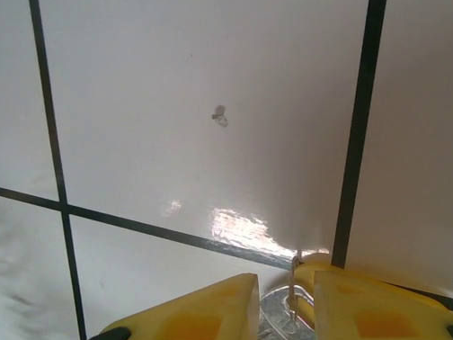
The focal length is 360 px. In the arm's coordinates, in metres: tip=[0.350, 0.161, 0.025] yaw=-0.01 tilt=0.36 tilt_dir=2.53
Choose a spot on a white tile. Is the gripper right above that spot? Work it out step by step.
White tile: pixel (22, 165)
Spot straight below the gripper: (299, 263)
Error right in the image ~ -0.104 m
Error up in the image ~ 0.024 m
Image right, in the arm's axes = (cos(yaw), sin(yaw)) = (cos(-0.01), sin(-0.01)) = (1.000, -0.010)
Image up, in the arm's axes = (-sin(yaw), cos(yaw)) = (0.010, 1.000)
Move = error right * image right + error up * image up = -0.104 * (1.000, -0.010) + 0.024 * (0.010, 1.000) = (-0.104, 0.025) m
New position = tip + move = (0.350, 0.161) + (-0.104, 0.025) = (0.246, 0.186) m
Length of the move = sqrt((-0.104)**2 + 0.025**2) = 0.107 m
Lined up (within 0.02 m)? 0.107 >= 0.02, so no
